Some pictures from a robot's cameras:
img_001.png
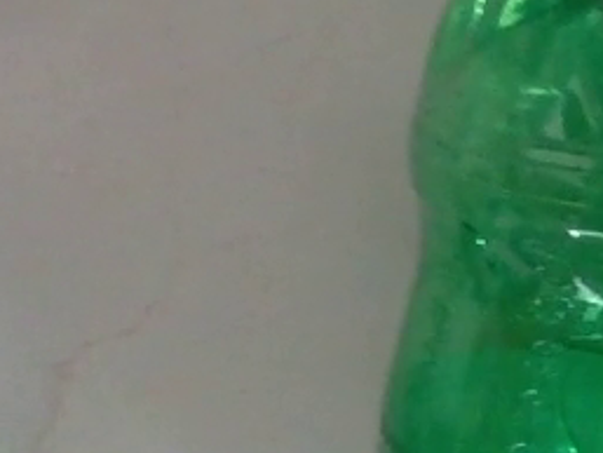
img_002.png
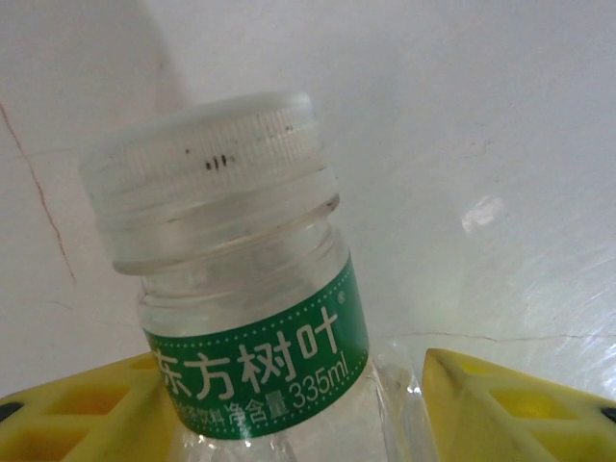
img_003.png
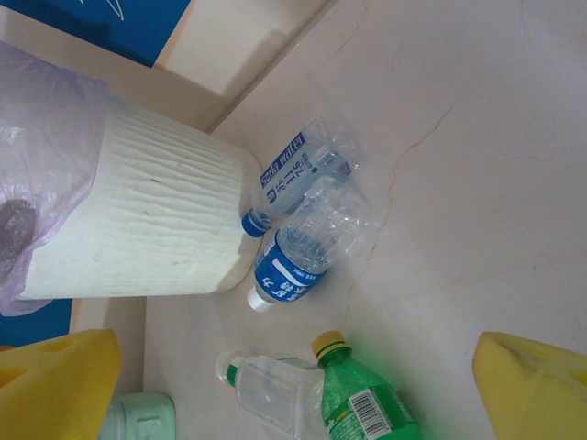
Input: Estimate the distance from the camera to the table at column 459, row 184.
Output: about 277 millimetres
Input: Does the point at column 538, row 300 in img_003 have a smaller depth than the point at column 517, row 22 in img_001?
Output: no
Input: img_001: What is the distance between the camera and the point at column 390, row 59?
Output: about 169 millimetres
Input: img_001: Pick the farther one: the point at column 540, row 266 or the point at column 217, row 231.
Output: the point at column 217, row 231
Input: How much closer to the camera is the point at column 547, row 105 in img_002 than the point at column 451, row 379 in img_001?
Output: 45 millimetres
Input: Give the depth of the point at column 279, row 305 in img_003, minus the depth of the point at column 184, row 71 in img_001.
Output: 239 millimetres
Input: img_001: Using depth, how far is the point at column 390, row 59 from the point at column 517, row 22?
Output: about 48 millimetres
